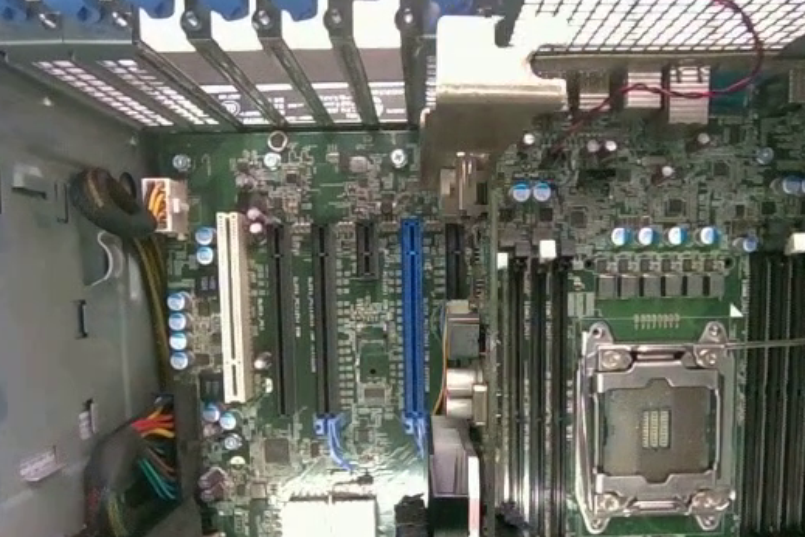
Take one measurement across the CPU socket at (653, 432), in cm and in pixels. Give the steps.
Real size ≈ 8.3 cm
Endpoints: (653, 513), (655, 343)
Size in pixels = sqrt((655 - 653)^2 + (513 - 343)^2) = 170 px
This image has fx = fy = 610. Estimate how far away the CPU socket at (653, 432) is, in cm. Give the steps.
Depth = focal length * real size / size in pixels = 610 * 8.3 / 170 = 29.8 cm
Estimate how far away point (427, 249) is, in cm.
28.4
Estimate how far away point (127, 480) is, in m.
0.237
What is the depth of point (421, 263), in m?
0.282
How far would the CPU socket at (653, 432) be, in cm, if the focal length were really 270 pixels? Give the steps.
Depth = focal length * real size / size in pixels = 270 * 8.3 / 170 = 13.2 cm
